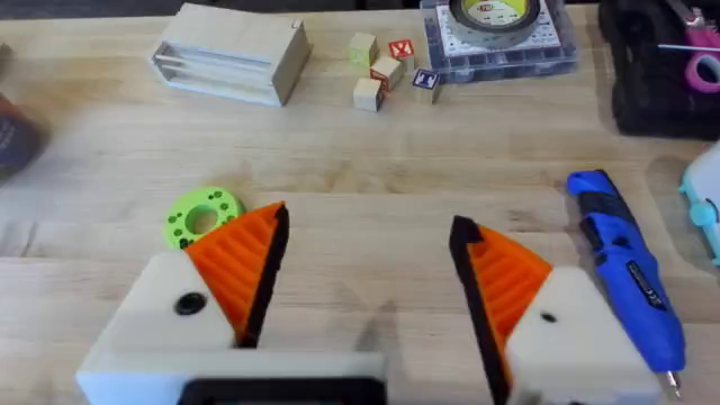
Report the longest visible dimension of the blue screwdriver.
(A) 2 centimeters (B) 20 centimeters (C) 5 centimeters (D) 10 centimeters
-> (B)
